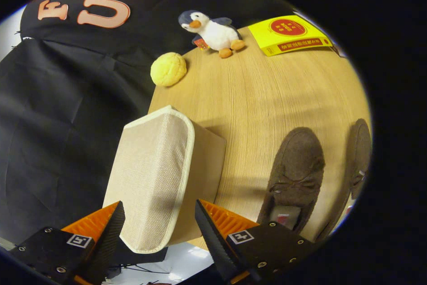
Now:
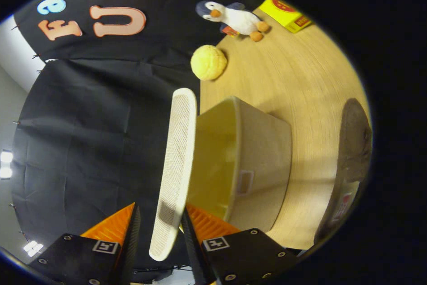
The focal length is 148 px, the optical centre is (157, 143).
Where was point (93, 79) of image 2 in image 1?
[56, 64]
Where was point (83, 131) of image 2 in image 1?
[32, 115]
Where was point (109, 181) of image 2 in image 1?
[48, 170]
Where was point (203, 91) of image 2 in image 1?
[155, 96]
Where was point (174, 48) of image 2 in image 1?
[143, 49]
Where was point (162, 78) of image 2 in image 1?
[121, 76]
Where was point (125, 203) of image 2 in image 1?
[62, 195]
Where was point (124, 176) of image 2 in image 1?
[63, 167]
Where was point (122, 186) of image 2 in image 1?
[60, 178]
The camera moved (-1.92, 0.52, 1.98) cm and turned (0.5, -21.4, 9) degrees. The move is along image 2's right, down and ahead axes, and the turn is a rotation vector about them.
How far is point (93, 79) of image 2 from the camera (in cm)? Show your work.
In image 1: (56, 64)
Lens distortion: too large to triangulate
Depth by eye ≈ 97.3 cm
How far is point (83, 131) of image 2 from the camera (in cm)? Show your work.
In image 1: (32, 115)
Lens distortion: too large to triangulate
Depth by eye ≈ 90.0 cm
